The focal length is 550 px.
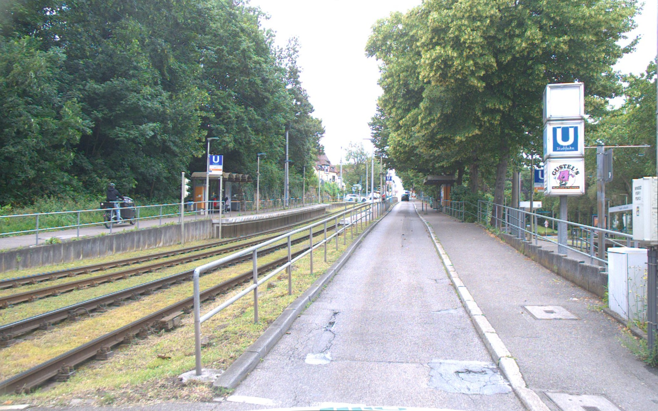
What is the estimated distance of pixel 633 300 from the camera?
6.69 meters

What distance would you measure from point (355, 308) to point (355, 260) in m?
5.84

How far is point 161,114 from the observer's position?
30.7 meters

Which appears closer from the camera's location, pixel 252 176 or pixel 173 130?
pixel 173 130

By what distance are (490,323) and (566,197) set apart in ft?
22.5

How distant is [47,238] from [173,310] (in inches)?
498

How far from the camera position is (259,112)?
46117mm

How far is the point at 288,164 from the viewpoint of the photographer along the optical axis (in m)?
58.3

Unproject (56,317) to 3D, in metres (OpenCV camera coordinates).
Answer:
(-4.21, 1.66, 8.37)

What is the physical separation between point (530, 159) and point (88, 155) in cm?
2379

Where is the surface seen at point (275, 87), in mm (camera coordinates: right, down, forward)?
(-4721, -8777, 44428)

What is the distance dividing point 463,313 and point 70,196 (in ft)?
76.8

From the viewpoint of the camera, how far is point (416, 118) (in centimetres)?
2050

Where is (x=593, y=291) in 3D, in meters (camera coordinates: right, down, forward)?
(4.06, 1.34, 8.65)

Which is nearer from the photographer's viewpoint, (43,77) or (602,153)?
(602,153)

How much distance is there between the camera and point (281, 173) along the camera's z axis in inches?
2340

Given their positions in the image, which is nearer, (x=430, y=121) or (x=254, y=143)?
(x=430, y=121)

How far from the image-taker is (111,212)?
73.7 feet

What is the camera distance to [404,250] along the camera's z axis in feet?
51.6

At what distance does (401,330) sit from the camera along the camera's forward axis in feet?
22.0

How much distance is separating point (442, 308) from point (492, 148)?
13.7 metres

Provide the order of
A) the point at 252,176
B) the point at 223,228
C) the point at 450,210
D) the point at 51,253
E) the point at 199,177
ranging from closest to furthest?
the point at 51,253 → the point at 223,228 → the point at 199,177 → the point at 450,210 → the point at 252,176

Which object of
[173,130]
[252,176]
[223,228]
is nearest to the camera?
[223,228]
